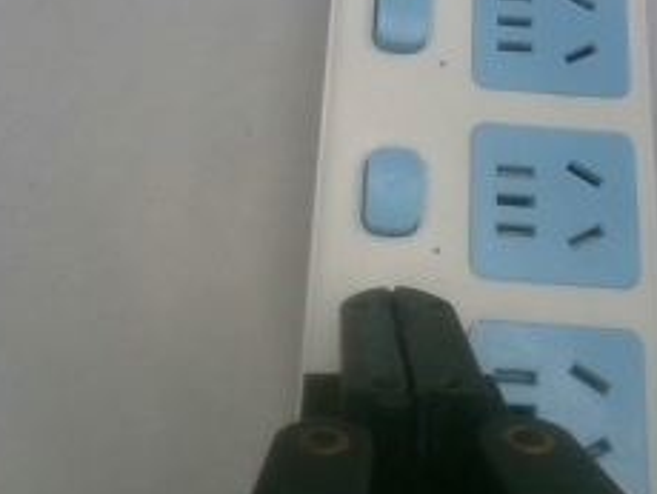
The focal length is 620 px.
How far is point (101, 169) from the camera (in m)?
0.157
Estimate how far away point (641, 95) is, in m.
0.132
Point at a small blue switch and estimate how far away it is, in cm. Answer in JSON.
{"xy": [392, 175], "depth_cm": 12.5}
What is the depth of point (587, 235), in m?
0.125
